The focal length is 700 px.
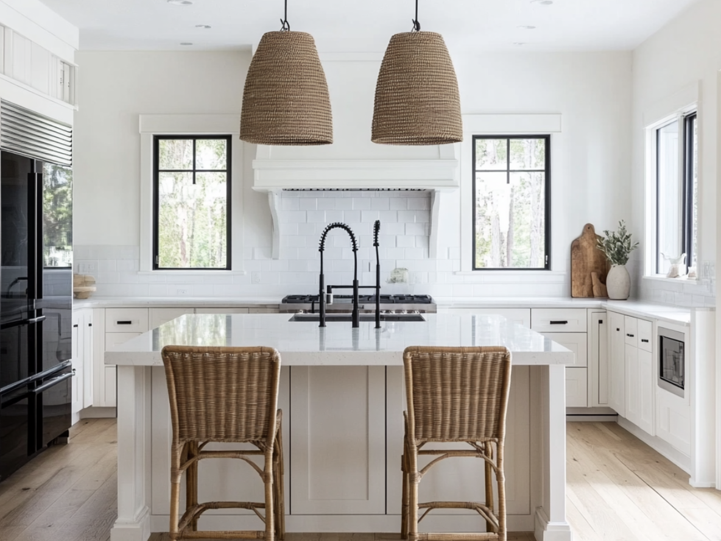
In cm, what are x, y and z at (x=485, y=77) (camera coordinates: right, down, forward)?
(104, -161, 577)

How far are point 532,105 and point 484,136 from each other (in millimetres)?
474

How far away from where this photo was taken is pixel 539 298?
575cm

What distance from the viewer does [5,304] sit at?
391cm

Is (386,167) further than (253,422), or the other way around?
(386,167)

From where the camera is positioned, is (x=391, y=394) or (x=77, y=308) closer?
(x=391, y=394)

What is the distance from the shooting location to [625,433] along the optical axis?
5062mm

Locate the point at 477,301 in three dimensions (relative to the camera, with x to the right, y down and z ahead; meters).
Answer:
(0.91, 0.24, 5.40)

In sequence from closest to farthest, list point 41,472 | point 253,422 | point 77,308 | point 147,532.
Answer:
point 253,422 < point 147,532 < point 41,472 < point 77,308

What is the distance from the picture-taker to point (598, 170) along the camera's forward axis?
19.0ft

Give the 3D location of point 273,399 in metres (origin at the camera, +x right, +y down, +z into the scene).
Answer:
(-0.32, 0.47, 2.54)

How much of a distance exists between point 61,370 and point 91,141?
213 centimetres

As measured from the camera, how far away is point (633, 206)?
5.73 meters

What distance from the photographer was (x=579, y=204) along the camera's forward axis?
19.0 ft

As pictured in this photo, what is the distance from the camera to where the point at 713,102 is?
13.6 feet

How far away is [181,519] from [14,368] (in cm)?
175

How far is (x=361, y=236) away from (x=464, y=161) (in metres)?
1.06

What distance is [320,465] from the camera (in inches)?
123

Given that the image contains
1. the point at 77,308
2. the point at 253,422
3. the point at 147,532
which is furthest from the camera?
the point at 77,308

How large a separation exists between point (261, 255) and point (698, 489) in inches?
143

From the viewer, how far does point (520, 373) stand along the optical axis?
317 centimetres

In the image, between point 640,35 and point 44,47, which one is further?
point 640,35

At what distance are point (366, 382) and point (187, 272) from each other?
123 inches
